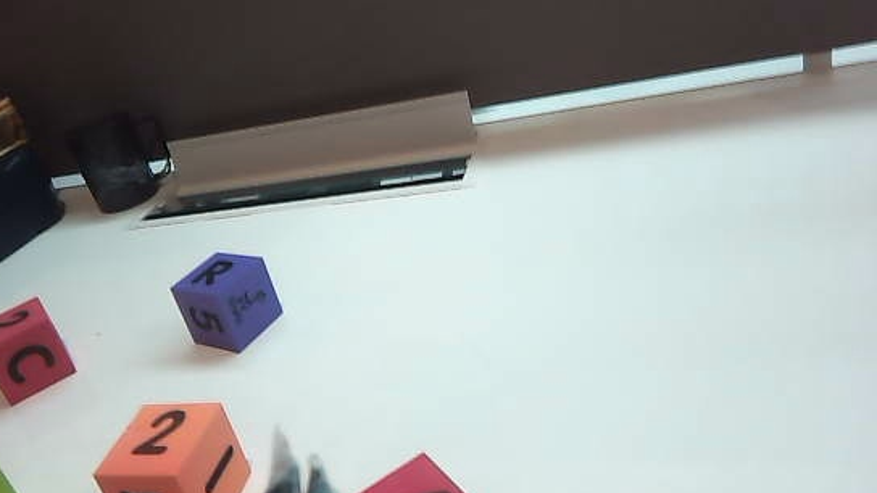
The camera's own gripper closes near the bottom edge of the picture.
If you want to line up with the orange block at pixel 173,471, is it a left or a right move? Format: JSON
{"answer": "left"}
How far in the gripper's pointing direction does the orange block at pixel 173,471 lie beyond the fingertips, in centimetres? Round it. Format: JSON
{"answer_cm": 17}
